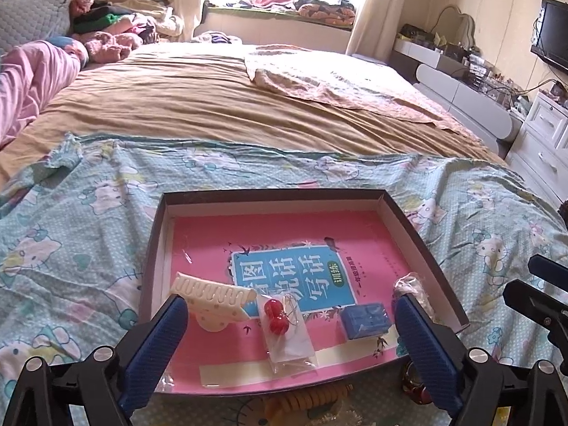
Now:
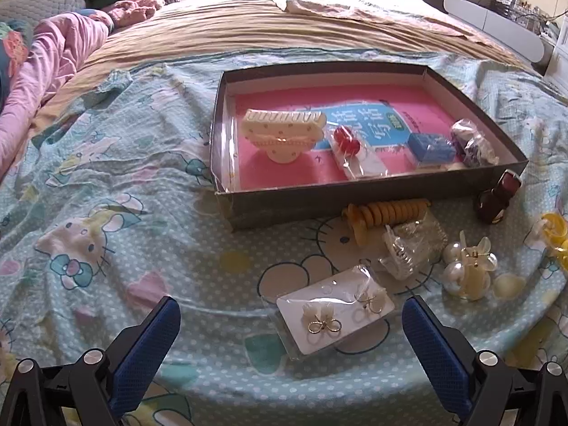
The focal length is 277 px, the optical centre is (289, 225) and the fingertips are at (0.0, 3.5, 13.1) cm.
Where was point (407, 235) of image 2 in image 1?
out of view
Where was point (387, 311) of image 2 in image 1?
out of view
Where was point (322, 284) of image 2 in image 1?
out of view
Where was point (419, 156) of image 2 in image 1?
[350, 334]
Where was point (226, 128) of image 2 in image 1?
[159, 273]
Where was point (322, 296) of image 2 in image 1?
out of view
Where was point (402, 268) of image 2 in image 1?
out of view
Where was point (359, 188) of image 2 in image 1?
[277, 392]
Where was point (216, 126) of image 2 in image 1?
[147, 273]
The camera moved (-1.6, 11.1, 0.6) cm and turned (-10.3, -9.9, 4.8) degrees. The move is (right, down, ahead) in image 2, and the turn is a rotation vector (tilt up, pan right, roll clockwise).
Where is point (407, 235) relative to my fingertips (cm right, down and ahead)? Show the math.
Match in image 1: out of view, so can't triangulate
Estimated depth ~ 17.4 cm
Right of the camera ~ 8.0 cm
Down from the camera ~ 0.7 cm
From the fingertips = (right, down, depth) - fingertips = (8.0, 0.7, 17.4) - (0.0, 3.5, 13.1) = (8.0, -2.8, 4.3) cm
Would closing now pinch that exact spot? no
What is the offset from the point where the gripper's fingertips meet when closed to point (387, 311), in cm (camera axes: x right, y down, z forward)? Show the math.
Match in image 1: out of view, so can't triangulate
Estimated depth ~ 15.2 cm
Right of the camera ~ 5.8 cm
Down from the camera ~ 5.1 cm
From the fingertips = (right, down, depth) - fingertips = (5.8, 5.1, 15.2) - (0.0, 3.5, 13.1) = (5.8, 1.6, 2.1) cm
Would closing now pinch that exact spot? no
